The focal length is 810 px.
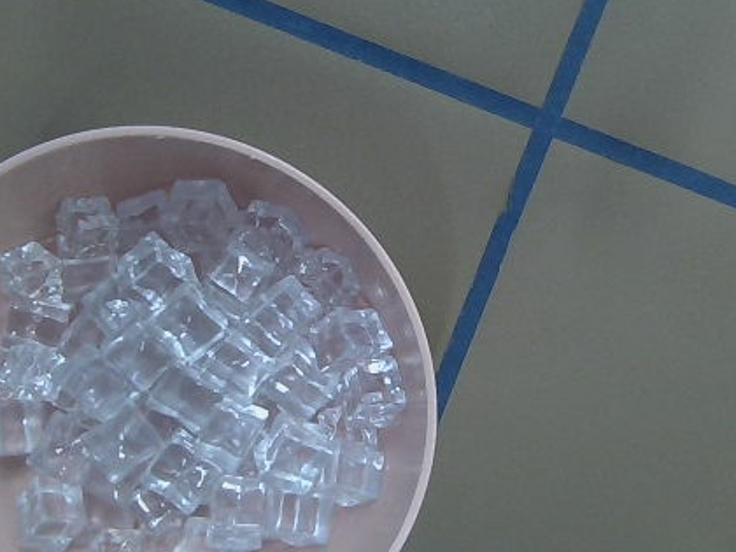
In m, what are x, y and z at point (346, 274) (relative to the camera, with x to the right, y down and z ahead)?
(-0.009, -0.001, 0.332)

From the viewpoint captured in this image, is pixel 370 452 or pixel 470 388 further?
pixel 470 388

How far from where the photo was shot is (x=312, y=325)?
0.330 metres

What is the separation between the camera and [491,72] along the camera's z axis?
1.232 feet

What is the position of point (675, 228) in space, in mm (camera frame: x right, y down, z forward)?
(144, -22, 379)

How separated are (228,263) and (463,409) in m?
0.135

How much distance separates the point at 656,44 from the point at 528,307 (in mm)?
134

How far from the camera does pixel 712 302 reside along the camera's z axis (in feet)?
1.248

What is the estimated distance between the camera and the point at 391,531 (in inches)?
11.78

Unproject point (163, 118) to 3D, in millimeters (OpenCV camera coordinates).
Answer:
(-93, -72, 376)

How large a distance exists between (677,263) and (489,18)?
0.143m

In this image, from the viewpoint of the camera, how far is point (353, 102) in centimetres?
37.6

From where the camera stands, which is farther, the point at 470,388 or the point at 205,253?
the point at 470,388

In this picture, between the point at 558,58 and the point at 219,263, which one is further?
the point at 558,58

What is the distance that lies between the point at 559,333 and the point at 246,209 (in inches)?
6.23

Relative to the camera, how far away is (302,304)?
12.95 inches

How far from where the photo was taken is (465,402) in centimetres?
38.2

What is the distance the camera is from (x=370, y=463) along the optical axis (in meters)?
0.332

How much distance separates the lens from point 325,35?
0.374 meters

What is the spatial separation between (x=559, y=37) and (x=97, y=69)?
0.694ft

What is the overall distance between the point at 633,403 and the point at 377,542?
150 mm
